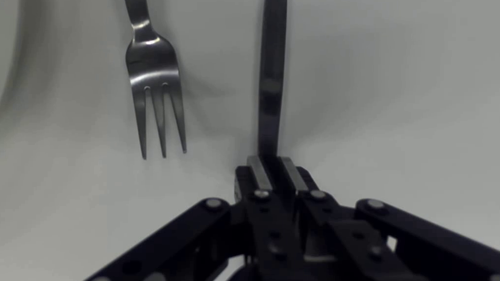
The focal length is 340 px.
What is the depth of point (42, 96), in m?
0.170
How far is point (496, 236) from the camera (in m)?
0.177
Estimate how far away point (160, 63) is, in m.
0.165
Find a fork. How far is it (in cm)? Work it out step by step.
Pixel: (151, 54)
Endpoints: (126, 62), (175, 54)
Span in the image = sqrt((175 - 126)**2 + (62 - 54)**2) = 50 px
Actual span ~ 2.4 cm
Distance from the camera = focal length * actual span / span in the image = 340 * 2.4 / 50 = 16.3 cm
